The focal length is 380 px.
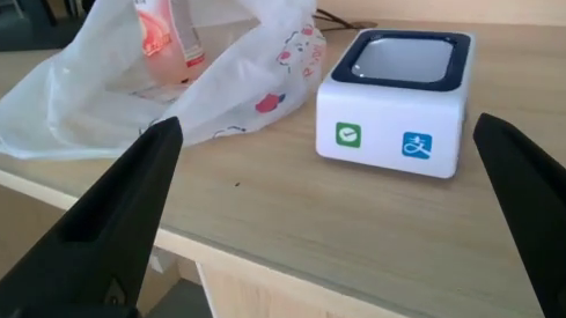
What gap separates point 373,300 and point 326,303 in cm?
2.7

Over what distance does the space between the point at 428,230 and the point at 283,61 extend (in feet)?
0.661

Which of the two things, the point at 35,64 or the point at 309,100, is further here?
the point at 35,64

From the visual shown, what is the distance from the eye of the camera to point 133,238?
88 millimetres

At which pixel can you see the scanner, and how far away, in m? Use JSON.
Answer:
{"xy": [398, 103], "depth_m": 0.245}

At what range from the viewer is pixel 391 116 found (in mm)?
249

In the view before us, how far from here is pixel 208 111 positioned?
1.048 feet

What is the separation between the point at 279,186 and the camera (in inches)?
10.89

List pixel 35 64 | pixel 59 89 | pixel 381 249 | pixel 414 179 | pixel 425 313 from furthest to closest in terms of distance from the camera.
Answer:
pixel 35 64
pixel 59 89
pixel 414 179
pixel 381 249
pixel 425 313

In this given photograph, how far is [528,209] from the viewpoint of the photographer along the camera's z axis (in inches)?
3.49

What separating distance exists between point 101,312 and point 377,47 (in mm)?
291

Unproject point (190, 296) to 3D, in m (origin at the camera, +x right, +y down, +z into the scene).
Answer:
(-0.315, 0.472, 1.346)

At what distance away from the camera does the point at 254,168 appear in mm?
298

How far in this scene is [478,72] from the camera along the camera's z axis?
0.406m

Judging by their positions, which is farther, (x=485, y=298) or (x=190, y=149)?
(x=190, y=149)

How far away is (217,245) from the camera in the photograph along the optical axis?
239 millimetres

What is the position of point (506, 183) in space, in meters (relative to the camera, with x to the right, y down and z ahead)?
(0.059, 0.006, 0.098)

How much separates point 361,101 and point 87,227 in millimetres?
204
